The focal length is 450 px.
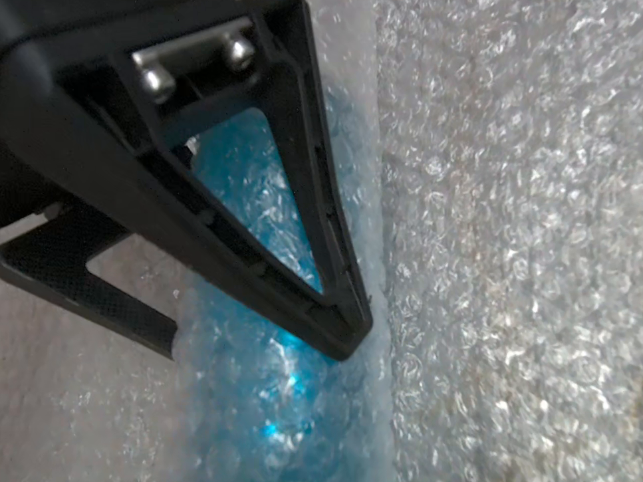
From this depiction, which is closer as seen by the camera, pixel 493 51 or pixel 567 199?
pixel 567 199

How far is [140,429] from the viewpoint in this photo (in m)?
0.18

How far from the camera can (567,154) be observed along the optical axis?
14.4cm

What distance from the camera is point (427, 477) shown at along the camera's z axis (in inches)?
5.38

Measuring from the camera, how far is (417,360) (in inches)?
5.82

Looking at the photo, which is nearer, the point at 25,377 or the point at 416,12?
the point at 416,12

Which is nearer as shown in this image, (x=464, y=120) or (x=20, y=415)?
(x=464, y=120)

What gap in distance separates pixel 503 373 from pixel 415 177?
7.2 centimetres

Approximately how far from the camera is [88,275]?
0.14m

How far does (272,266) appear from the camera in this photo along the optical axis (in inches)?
3.87

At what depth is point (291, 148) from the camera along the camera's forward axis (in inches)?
4.48

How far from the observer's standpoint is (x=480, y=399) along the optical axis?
0.14 m

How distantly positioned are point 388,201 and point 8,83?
4.48 inches

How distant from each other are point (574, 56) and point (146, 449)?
0.692 feet

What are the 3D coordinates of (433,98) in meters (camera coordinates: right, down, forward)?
(0.043, -0.050, 0.169)

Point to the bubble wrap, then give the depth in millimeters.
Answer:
(618, 288), 128 millimeters

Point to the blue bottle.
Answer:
[279, 459]

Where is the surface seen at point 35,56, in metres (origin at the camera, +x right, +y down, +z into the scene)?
(-0.043, -0.026, 0.077)
